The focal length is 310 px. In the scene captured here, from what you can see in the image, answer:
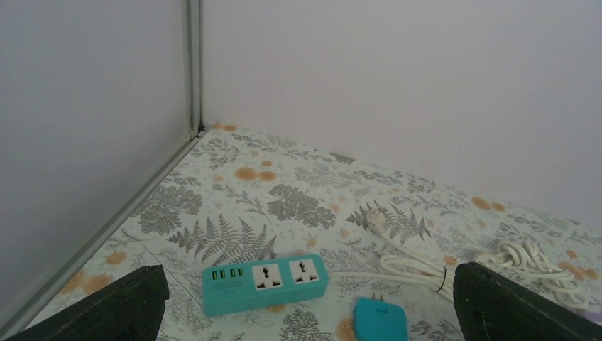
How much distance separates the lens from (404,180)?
2.173ft

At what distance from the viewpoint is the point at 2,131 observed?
0.303 m

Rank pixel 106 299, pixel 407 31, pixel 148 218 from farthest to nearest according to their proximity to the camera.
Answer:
1. pixel 407 31
2. pixel 148 218
3. pixel 106 299

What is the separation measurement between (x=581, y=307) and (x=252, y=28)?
0.706 metres

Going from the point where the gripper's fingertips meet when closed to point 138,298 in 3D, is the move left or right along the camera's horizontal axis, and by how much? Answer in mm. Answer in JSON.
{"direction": "left", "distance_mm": 45}

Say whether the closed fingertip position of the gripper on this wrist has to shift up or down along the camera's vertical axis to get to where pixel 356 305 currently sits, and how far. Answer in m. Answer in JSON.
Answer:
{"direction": "down", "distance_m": 0.144}

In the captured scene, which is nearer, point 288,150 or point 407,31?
point 407,31

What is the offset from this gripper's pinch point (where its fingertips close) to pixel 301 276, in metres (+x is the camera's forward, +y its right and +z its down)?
(0.301, -0.003, 0.104)

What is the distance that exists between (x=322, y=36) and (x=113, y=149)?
398 millimetres

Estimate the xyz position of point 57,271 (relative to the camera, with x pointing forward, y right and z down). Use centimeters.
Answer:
(39.1, -31.5, 13.0)

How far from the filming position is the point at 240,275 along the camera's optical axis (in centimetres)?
38.1

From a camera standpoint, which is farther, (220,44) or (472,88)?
(220,44)

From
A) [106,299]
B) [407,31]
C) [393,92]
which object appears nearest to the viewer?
[106,299]

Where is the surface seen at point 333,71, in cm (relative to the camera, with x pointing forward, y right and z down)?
(58.6, 5.9, -18.7)

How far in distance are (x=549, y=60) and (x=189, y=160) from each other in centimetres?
64.1

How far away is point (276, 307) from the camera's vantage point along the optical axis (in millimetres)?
389

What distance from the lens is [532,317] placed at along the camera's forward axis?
0.062m

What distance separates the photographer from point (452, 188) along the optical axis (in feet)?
2.203

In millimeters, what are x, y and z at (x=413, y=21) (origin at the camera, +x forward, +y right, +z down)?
(508, 185, -246)

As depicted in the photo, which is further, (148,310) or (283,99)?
(283,99)

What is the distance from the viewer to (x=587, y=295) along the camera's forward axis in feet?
1.655

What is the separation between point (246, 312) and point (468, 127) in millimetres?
515

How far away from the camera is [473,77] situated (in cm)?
53.8

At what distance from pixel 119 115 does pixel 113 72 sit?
0.065 m

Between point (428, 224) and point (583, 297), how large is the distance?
0.791 feet

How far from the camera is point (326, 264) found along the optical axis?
1.489 ft

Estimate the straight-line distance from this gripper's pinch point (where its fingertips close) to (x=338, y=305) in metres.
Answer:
0.349
